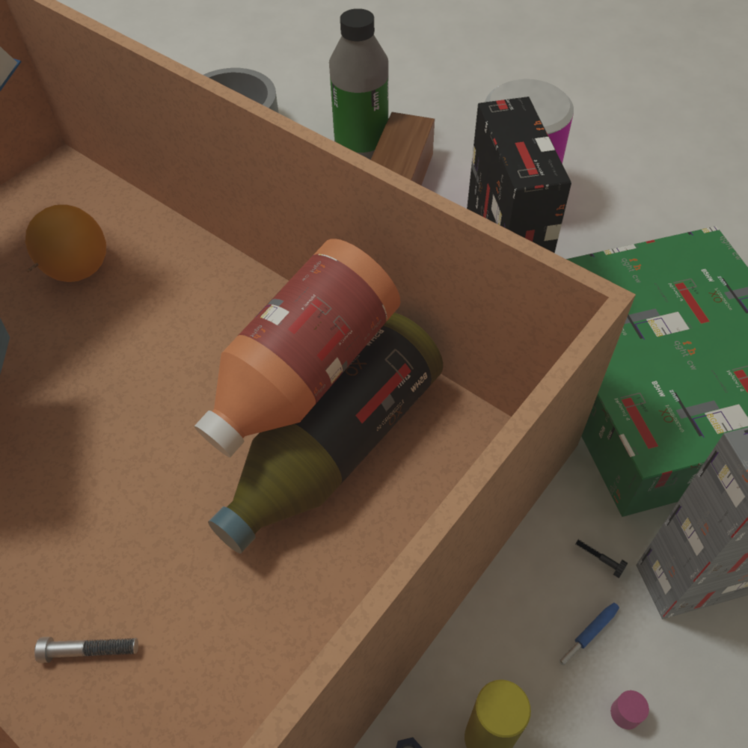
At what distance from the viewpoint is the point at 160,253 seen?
70.6 cm

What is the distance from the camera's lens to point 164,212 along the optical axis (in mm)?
736

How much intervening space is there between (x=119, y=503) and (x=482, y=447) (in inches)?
10.52

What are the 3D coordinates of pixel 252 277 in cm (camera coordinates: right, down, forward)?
(-10.7, -8.4, 68.6)

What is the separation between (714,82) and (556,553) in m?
0.59

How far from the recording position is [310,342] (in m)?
0.48

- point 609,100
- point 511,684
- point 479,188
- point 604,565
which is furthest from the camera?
point 609,100

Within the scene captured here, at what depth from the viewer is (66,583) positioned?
527 millimetres

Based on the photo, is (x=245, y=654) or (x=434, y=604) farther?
(x=245, y=654)

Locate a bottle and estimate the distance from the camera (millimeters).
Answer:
[359,84], 702 millimeters

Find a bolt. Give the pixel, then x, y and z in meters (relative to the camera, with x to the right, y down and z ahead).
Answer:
(82, 648), at (-0.182, 0.172, 0.490)

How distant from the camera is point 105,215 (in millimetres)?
735

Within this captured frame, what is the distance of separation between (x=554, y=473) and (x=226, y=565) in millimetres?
240

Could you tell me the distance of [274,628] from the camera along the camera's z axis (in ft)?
1.66

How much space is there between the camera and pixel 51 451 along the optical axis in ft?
1.93

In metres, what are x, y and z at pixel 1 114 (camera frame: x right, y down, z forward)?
(-0.346, -0.241, 0.726)

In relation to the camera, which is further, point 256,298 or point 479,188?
point 256,298

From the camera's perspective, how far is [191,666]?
494 millimetres

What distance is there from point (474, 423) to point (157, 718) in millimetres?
295
